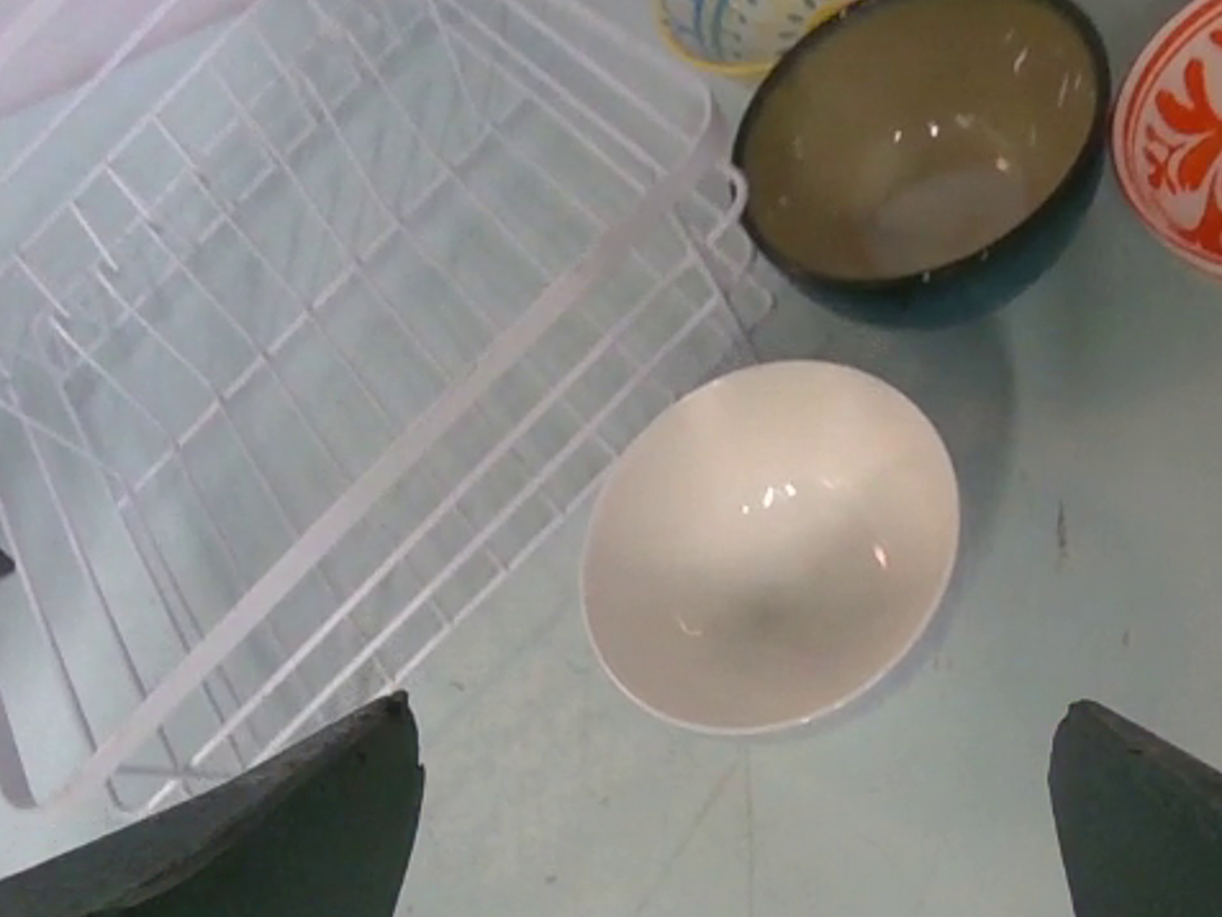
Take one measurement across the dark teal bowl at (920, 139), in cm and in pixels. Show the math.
Actual span: about 12.3 cm
Edges: (735, 152), (1102, 152)
Span in pixels = 1102 - 735 = 367 px
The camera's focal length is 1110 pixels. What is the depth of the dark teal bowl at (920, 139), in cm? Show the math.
Distance = focal length * actual span / span in pixels = 1110 * 12.3 / 367 = 37.2 cm
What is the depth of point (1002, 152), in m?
0.369
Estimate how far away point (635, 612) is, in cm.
35.5
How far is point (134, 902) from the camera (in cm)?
8.0
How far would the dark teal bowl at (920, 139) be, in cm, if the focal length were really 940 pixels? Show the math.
Distance = focal length * actual span / span in pixels = 940 * 12.3 / 367 = 31.5 cm
